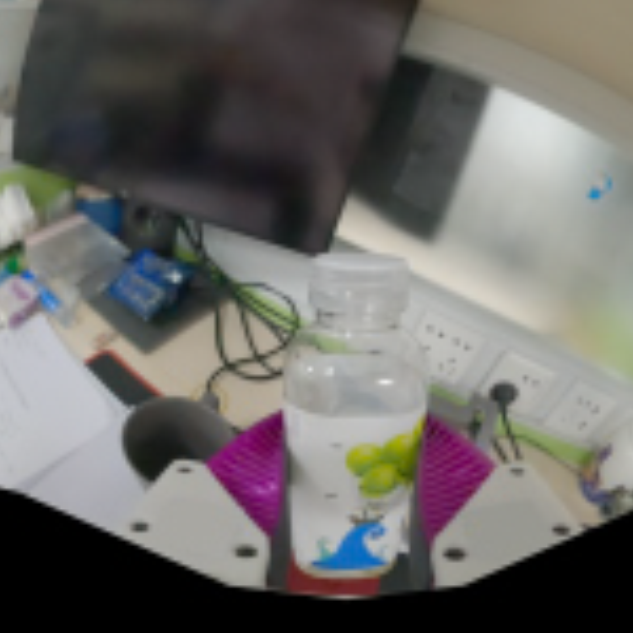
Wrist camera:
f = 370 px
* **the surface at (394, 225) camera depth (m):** 0.426
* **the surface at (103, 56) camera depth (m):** 0.309
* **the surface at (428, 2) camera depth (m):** 0.258
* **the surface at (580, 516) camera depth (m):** 0.341
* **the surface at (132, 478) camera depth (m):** 0.290
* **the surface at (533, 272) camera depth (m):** 0.374
